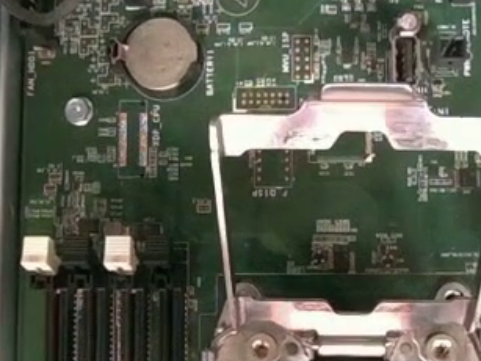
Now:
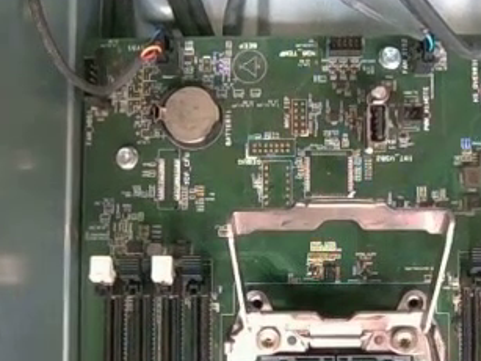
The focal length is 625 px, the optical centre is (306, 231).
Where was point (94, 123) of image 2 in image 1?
[37, 67]
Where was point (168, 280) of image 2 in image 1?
[127, 267]
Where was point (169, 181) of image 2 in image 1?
[134, 141]
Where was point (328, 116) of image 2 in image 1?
[339, 58]
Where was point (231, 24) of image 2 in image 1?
out of view
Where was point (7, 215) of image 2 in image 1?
out of view
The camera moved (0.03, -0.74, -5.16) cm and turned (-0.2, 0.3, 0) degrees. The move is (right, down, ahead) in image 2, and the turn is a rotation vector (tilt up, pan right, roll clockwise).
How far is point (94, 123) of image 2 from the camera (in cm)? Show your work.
Match in image 1: (37, 67)
Lens distortion: small
With the camera's turn undone = (37, 67) rotated by (0.2, -0.3, 0) degrees = (33, 64)
Parallax in x = 33 - 94 = -61 px
Pixels from centre = 33 - 306 = -273 px
Depth = (focal length × move right - pixels from centre × move ahead) / parallax = (625 × 0.03 - (-273) × (-5.16)) / (-61) = (18.75 - 1408.68) / (-61) = -1389.93 / (-61) = 22.8 cm
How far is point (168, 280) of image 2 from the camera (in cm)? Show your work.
Match in image 1: (127, 267)
Lens distortion: small
With the camera's turn undone = (127, 267) rotated by (0.2, -0.3, 0) degrees = (123, 265)
Parallax in x = 123 - 168 = -45 px
Pixels from centre = 123 - 306 = -183 px
Depth = (focal length × move right - pixels from centre × move ahead) / parallax = (625 × 0.03 - (-183) × (-5.16)) / (-45) = (18.75 - 944.28) / (-45) = -925.53 / (-45) = 20.6 cm
